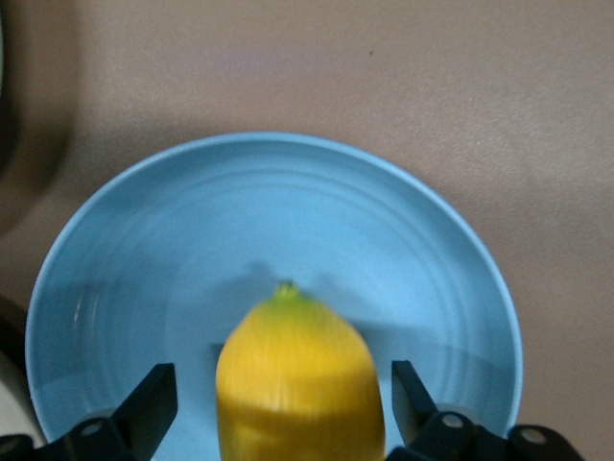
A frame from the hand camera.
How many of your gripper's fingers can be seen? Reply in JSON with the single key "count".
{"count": 2}

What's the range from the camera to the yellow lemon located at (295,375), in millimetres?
116 millimeters.

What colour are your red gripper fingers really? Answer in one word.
Black

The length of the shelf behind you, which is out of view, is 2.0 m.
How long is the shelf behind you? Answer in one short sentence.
The shelf behind you is 2.0 m long.

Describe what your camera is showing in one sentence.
A yellow fruit with a greenish tip sits between two black gripper fingers, over a round blue plate on a brownish surface.

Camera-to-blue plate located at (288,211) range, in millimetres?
144 millimeters.

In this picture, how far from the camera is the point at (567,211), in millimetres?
154 millimeters.

